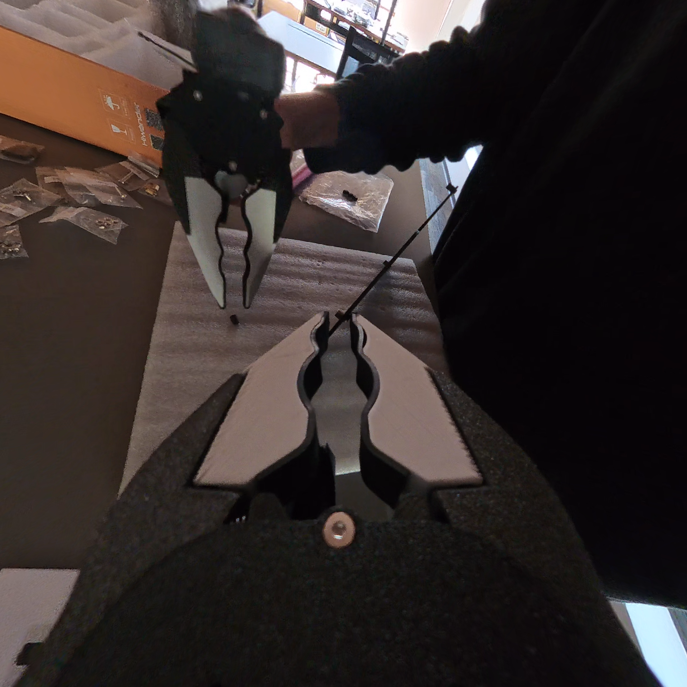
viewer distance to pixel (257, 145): 21.8 cm
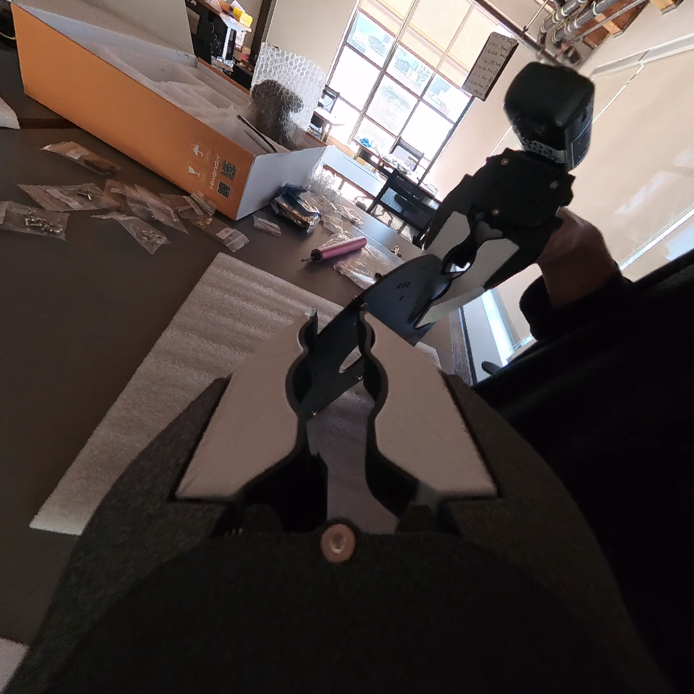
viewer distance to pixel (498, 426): 7.9 cm
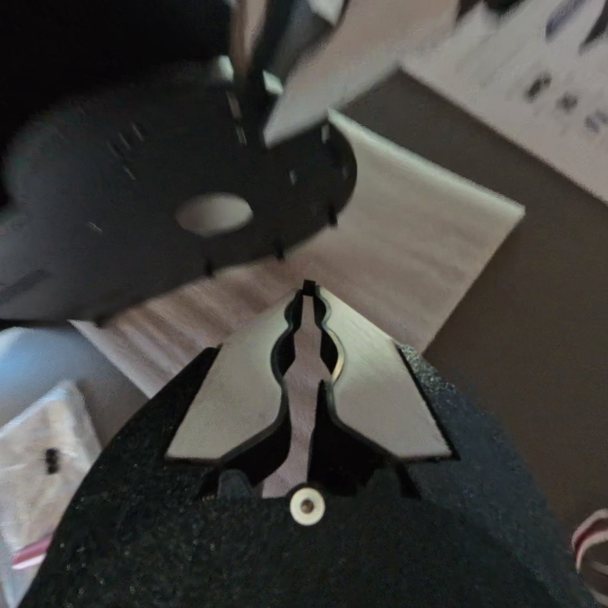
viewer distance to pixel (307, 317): 22.5 cm
